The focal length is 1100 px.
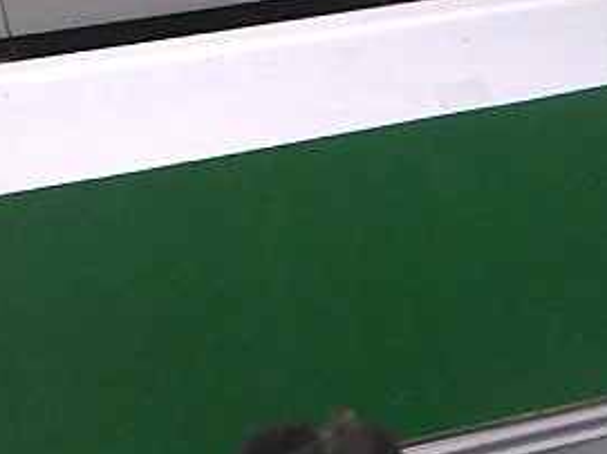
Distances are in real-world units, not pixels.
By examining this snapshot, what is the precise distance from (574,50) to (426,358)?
28.8cm

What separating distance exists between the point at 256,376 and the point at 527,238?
0.390ft

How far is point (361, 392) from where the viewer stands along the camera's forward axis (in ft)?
1.201

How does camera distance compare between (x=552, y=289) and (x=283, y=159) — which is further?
(x=283, y=159)

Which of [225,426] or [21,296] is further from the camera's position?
[21,296]

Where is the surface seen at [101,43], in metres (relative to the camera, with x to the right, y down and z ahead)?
(-0.113, -0.102, 0.621)

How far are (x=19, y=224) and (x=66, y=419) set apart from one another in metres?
0.093

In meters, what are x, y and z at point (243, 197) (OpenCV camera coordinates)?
(-0.024, -0.011, 0.429)

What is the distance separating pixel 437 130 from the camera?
45.5cm

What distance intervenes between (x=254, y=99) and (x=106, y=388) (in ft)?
0.797

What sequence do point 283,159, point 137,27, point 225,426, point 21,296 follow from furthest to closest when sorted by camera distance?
point 137,27 > point 283,159 > point 21,296 > point 225,426

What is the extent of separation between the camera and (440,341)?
38.0cm

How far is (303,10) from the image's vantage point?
633 millimetres

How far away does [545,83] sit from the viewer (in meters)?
0.584

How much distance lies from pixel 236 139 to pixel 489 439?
9.61 inches

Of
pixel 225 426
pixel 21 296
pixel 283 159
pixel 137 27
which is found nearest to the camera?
pixel 225 426

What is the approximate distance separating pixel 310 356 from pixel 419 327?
0.040 metres

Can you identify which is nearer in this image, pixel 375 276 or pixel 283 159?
pixel 375 276

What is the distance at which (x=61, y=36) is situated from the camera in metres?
0.612

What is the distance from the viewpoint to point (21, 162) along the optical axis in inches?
21.33

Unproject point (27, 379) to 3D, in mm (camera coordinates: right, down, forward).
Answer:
(-92, 51, 369)

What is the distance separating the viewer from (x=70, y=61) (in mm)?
596

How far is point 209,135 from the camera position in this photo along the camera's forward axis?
55.6 centimetres
